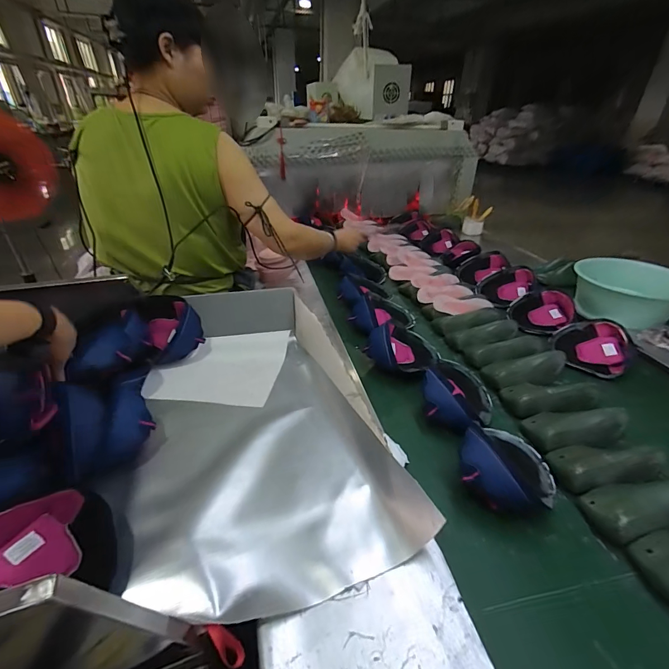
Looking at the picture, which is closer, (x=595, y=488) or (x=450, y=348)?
(x=595, y=488)

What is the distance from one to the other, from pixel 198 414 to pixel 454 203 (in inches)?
78.09

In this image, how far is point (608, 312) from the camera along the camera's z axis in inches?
44.22

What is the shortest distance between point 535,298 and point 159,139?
3.725ft

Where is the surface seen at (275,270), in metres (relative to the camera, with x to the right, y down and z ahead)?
(-0.215, -0.234, 1.313)

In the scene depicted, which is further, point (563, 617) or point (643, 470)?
point (643, 470)

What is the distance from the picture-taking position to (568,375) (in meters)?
0.93

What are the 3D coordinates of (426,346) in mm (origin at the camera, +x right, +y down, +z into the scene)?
(249, 32, 970)

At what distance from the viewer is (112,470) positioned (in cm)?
55.3

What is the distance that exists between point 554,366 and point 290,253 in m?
0.72

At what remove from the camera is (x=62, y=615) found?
0.39m

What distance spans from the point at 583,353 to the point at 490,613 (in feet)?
2.44

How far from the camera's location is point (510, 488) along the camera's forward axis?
55.6 centimetres

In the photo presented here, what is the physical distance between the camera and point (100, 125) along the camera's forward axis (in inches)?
31.39

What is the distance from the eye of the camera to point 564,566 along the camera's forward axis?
1.723ft

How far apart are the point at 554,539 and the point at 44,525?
0.73 m

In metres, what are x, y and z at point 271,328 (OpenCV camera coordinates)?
(-0.164, -0.015, 0.938)

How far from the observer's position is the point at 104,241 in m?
0.90

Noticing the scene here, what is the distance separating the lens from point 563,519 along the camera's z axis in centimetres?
59.0

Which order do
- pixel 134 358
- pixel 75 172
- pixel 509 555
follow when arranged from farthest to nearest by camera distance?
1. pixel 75 172
2. pixel 134 358
3. pixel 509 555

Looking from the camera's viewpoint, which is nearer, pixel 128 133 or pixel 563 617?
pixel 563 617

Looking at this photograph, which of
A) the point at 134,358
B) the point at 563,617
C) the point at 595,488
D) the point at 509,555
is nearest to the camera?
the point at 563,617

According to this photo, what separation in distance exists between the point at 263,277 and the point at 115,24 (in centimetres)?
75.1
